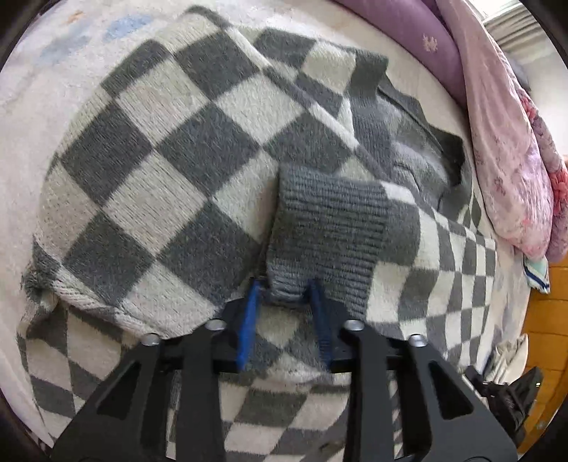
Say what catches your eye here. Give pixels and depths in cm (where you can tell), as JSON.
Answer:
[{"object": "purple-pink duvet", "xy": [504, 142]}, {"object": "grey-and-white checkered knit sweater", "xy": [185, 149], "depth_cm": 11.4}, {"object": "grey ribbed cuff", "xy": [327, 227], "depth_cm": 13.2}]

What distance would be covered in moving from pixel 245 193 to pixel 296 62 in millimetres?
128

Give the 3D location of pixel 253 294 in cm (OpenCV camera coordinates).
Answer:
(-1.6, 3.4, 10.9)

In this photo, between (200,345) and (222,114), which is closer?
(200,345)

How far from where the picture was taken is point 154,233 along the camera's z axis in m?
0.109

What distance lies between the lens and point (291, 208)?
0.417 ft

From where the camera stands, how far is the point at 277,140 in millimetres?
136

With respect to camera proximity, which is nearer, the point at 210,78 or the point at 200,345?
the point at 200,345

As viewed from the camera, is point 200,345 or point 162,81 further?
point 162,81

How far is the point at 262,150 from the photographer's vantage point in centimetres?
13.2

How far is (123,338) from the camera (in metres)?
0.100

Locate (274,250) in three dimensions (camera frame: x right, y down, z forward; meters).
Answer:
(-0.006, 0.013, 0.131)

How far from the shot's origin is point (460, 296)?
19.9 cm

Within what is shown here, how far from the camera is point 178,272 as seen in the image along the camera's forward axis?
0.113 m

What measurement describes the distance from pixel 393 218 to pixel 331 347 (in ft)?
0.332

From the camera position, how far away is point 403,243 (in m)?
0.144

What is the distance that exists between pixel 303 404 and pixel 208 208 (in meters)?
0.166
